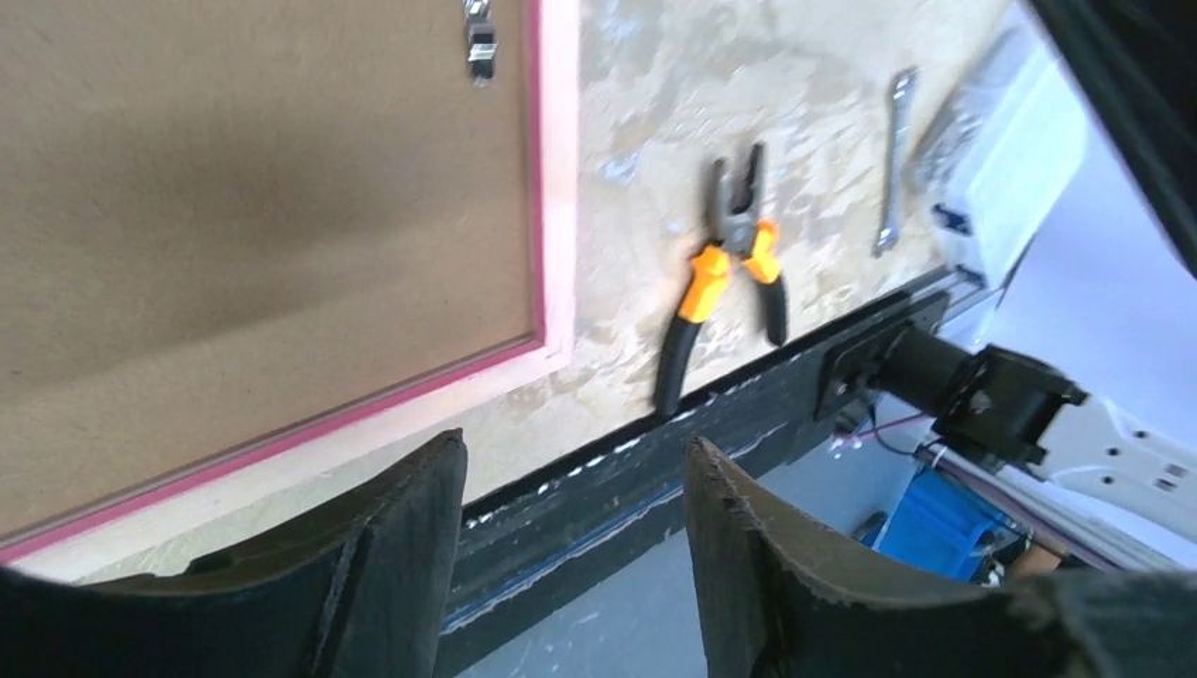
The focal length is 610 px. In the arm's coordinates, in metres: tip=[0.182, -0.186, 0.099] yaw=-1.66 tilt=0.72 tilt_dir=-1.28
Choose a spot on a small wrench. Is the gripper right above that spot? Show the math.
Small wrench: pixel (908, 78)
Going straight down, the gripper lands at: (434, 317)
Offset right in the picture ≈ 0.298 m
Offset up in the picture ≈ 0.039 m
Picture right, in the arm's axes = (cos(yaw), sin(yaw)) = (cos(-1.66), sin(-1.66)) = (-0.089, -0.996)
Picture up, in the arm's axes = (-sin(yaw), cos(yaw)) = (0.996, -0.089)
Move = offset right * picture right + offset up * picture up = 0.298 * (-0.089, -0.996) + 0.039 * (0.996, -0.089) = (0.012, -0.300) m
New position = tip + move = (0.182, -0.186) + (0.012, -0.300) = (0.194, -0.486) m
Length of the move = sqrt(0.012^2 + (-0.300)^2) = 0.300 m
Lined up (within 0.02 m)? 0.300 >= 0.02, so no
